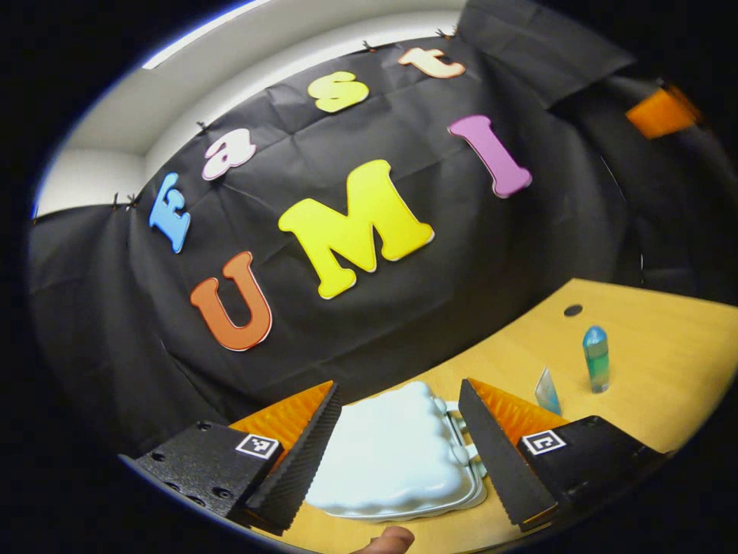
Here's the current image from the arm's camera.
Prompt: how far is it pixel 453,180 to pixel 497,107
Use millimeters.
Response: approximately 385 mm

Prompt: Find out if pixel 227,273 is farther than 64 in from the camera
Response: no

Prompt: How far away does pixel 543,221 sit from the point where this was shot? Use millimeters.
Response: approximately 563 mm

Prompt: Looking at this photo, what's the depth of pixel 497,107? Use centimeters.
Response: approximately 53.6 cm

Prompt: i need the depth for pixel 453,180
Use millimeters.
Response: approximately 588 mm

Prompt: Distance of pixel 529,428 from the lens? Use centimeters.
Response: approximately 6.7 cm

